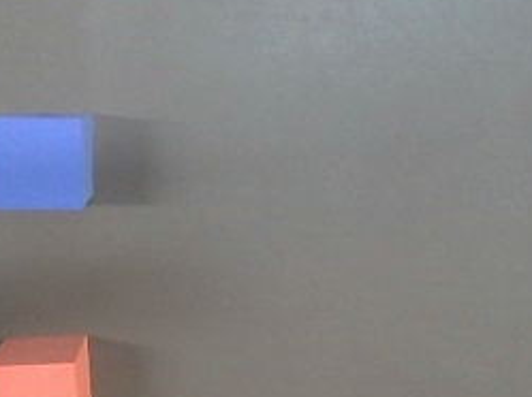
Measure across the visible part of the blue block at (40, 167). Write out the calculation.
Actual span ≈ 5.9 cm
Opposite edges: (40, 116), (40, 208)
Apparent span = 208 − 116 = 92 px
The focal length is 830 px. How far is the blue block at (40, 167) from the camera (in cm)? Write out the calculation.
Distance = focal length × actual span / apparent span = 830 × 5.9 / 92 = 53.2 cm
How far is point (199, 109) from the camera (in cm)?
59.1
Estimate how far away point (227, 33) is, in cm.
58.4
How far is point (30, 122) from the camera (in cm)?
52.5
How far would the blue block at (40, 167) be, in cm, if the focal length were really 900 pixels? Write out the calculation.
Distance = focal length × actual span / apparent span = 900 × 5.9 / 92 = 57.7 cm
